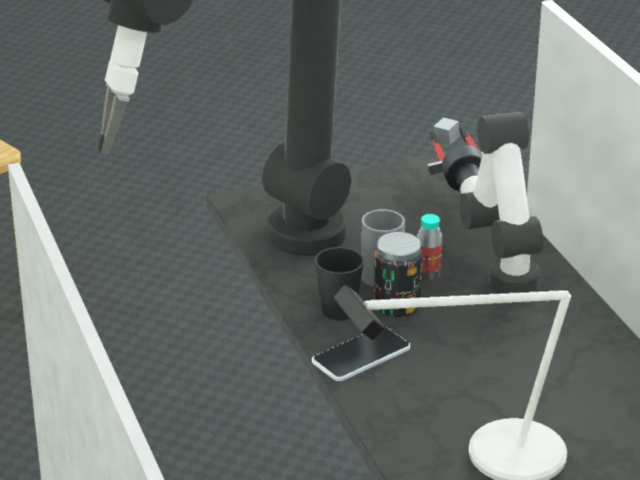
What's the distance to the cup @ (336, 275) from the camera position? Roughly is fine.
approx. 277 cm
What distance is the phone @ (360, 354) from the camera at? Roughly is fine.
approx. 274 cm
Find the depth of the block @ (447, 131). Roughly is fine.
approx. 317 cm
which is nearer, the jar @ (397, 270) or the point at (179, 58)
the jar @ (397, 270)
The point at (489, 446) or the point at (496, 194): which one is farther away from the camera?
the point at (496, 194)
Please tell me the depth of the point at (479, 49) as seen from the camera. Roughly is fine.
approx. 557 cm
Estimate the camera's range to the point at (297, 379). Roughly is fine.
approx. 403 cm
